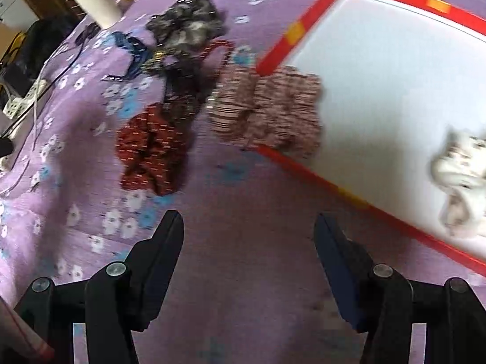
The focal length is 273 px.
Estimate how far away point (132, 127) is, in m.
0.256
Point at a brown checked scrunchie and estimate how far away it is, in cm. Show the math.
Location: (271, 115)
Edges: (213, 97), (319, 115)
Span in pixels = sqrt((319 - 213)**2 + (115 - 97)**2) = 108 px
Real span ~ 8.1 cm
Depth = focal length * real span / span in pixels = 273 * 8.1 / 108 = 20.5 cm
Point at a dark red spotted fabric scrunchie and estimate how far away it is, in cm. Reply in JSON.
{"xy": [152, 146], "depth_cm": 24.2}
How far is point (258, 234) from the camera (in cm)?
20.0
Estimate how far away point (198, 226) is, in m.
0.215
